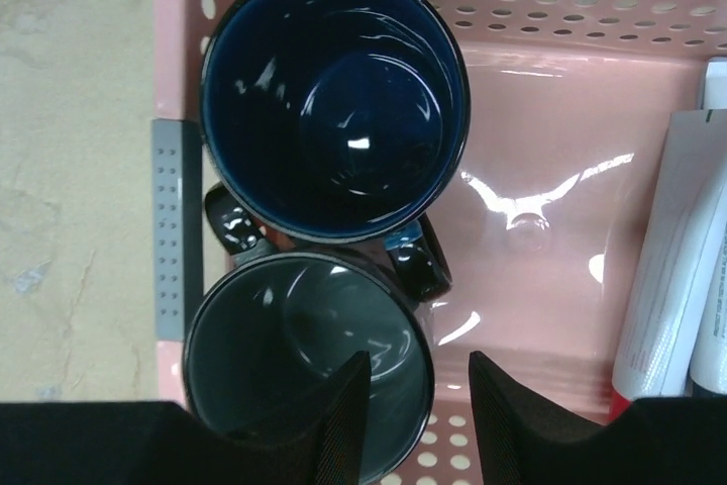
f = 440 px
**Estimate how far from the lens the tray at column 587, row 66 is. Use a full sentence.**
The distance from the camera to the tray is 8.5 inches.

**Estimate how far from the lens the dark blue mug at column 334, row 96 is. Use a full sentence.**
The distance from the camera to the dark blue mug at column 334, row 96 is 8.4 inches.

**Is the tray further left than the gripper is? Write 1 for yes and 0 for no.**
0

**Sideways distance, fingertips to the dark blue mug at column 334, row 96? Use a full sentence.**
Measured left/right from the fingertips, the dark blue mug at column 334, row 96 sits 1.6 inches to the left.

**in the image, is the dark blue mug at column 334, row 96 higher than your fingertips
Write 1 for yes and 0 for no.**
1.

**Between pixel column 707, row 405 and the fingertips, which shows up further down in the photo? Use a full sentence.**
In the photo, pixel column 707, row 405 appears further down.

